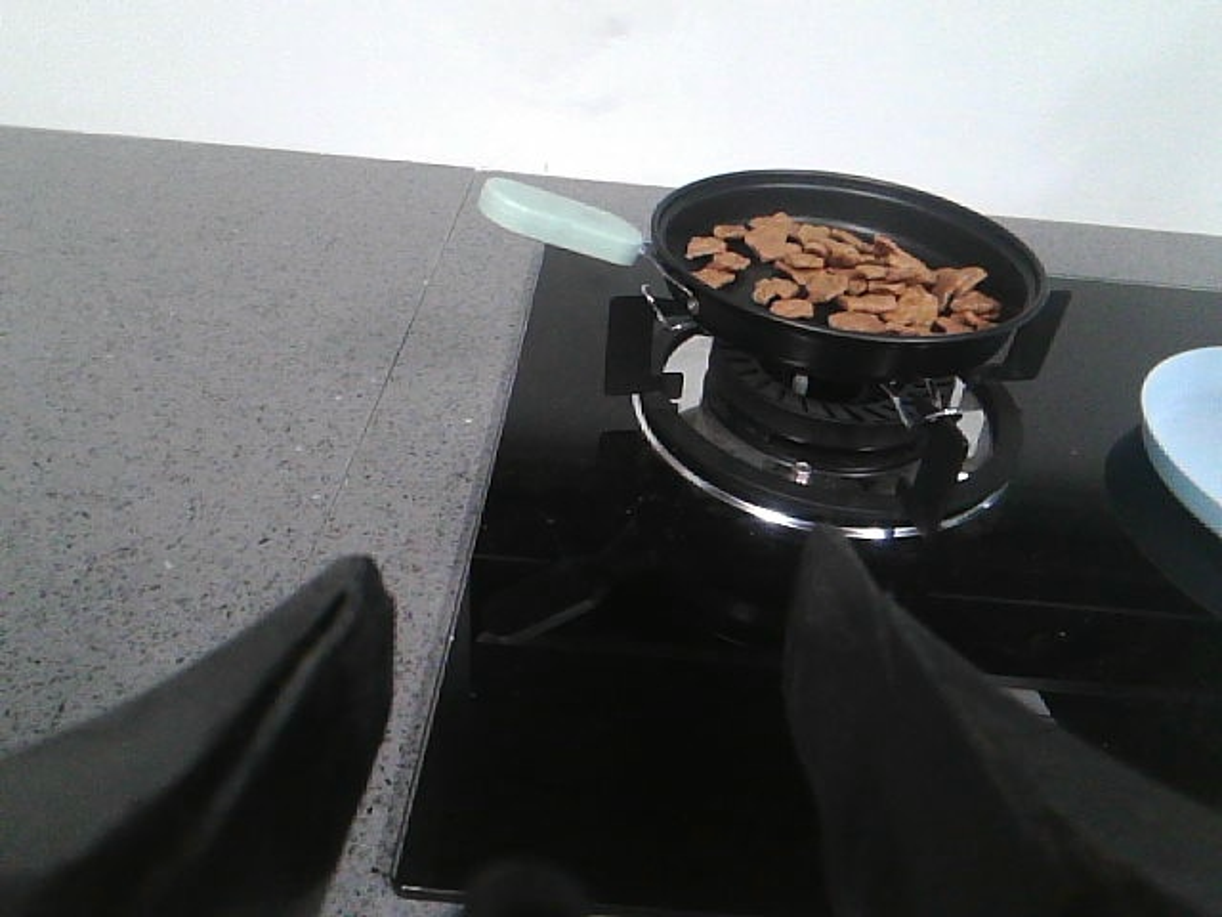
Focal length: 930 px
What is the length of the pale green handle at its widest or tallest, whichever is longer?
6.2 cm

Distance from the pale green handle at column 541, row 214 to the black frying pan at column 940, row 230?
21.4 cm

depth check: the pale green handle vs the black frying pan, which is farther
the black frying pan

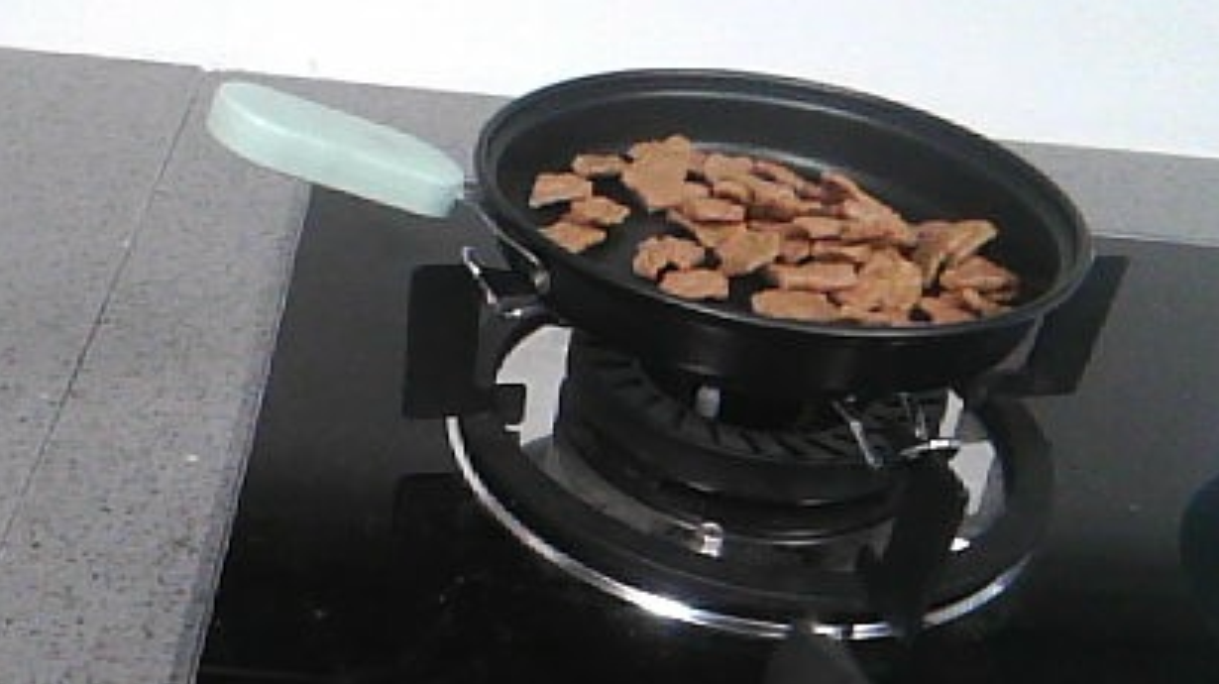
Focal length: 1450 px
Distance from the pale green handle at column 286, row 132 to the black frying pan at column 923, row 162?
21.8 cm

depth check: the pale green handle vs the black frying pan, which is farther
the black frying pan

